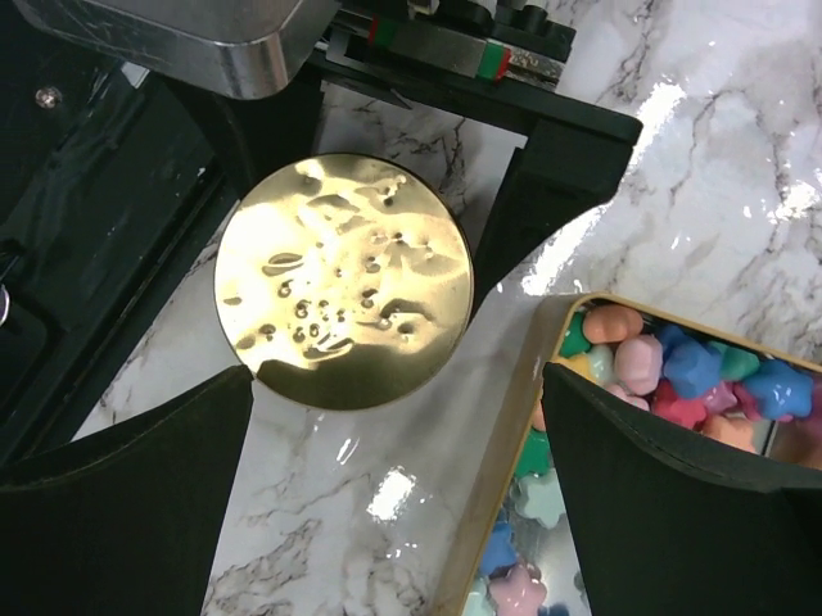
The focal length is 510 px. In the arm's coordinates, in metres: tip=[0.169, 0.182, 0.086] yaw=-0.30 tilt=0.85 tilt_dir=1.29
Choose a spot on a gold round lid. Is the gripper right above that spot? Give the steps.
Gold round lid: at (343, 279)
Going straight down, the gripper lands at: (395, 373)
Gap right in the picture ≈ -0.016 m
Gap up in the picture ≈ 0.029 m
Picture right, in the arm's axes = (cos(yaw), sin(yaw)) = (cos(-0.30), sin(-0.30)) = (0.955, -0.296)
Picture up, in the arm's axes = (-sin(yaw), cos(yaw)) = (0.296, 0.955)
Move = gap right × picture right + gap up × picture up = -0.016 × (0.955, -0.296) + 0.029 × (0.296, 0.955) = (-0.007, 0.032) m
Goal = tip + move = (0.169, 0.182) + (-0.007, 0.032) = (0.162, 0.214) m
Distance to move = √((-0.007)² + 0.032²) = 0.033 m
Lined up (within 0.02 m)? 0.033 ≥ 0.02, so no
